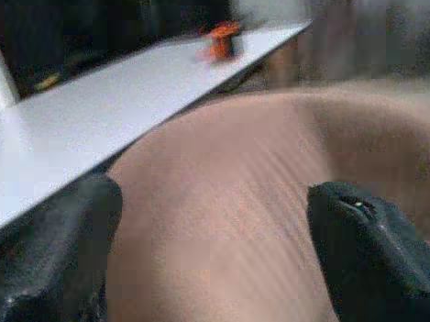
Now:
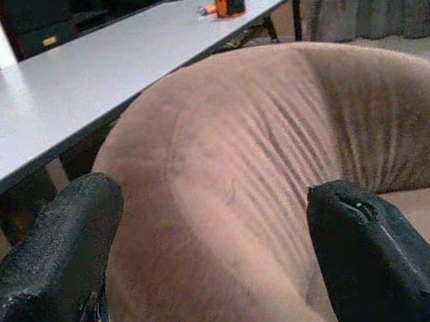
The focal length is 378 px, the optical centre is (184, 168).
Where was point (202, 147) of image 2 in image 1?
[197, 204]
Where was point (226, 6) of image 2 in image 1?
[225, 50]
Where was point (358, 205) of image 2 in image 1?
on the gripper
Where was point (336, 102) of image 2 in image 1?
[336, 151]
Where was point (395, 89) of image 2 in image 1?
[395, 138]
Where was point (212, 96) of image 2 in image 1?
[208, 148]
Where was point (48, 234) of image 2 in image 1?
on the gripper
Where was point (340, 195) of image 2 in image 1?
on the gripper
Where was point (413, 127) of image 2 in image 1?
[415, 177]
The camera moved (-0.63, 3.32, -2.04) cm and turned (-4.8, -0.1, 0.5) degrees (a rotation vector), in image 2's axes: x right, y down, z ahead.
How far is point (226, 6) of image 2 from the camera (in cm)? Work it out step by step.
Same point in image 1: (225, 50)
Lens distortion: small
With the camera's turn undone = (225, 50) rotated by (4.8, 0.1, -0.5) degrees = (226, 14)
Disparity in y = 14 - 6 = 8 px, too small to triangulate
Estimated depth ≈ 103.5 cm
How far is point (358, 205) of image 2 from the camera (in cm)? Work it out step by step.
Same point in image 1: it moves with the camera, so can't triangulate
Estimated depth ≈ 7.8 cm
